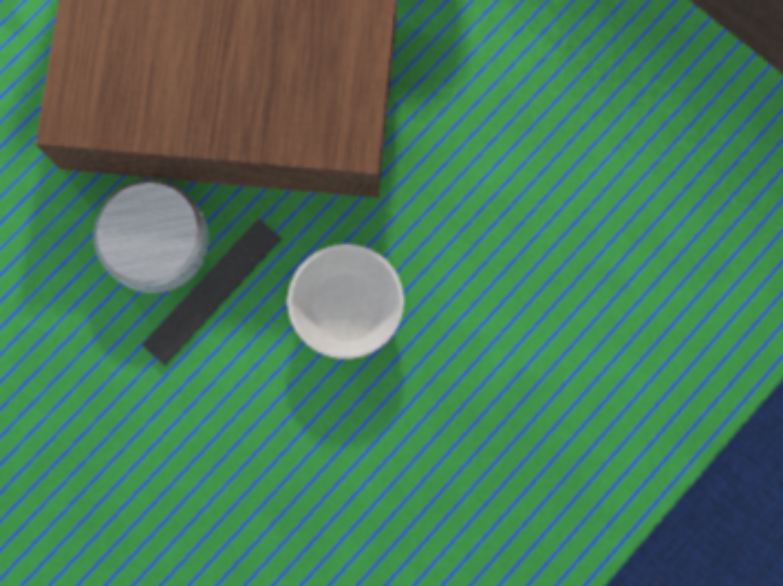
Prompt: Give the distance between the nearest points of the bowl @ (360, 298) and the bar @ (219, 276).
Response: About 1.6 in

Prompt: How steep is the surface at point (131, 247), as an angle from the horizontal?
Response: About 0°

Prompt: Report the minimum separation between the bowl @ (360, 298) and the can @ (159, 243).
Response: About 3.0 in

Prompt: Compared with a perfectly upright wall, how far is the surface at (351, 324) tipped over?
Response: About 90°

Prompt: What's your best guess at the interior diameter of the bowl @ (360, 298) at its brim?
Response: About 3.2 in

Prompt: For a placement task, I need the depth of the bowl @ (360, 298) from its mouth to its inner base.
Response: About 1.2 in

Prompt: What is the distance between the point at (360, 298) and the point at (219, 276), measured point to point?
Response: About 4.4 in

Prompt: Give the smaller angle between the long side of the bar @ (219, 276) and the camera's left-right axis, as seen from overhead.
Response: About 49°

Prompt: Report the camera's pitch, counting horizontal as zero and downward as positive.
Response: About 80°

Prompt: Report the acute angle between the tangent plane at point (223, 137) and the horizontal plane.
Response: About 0°

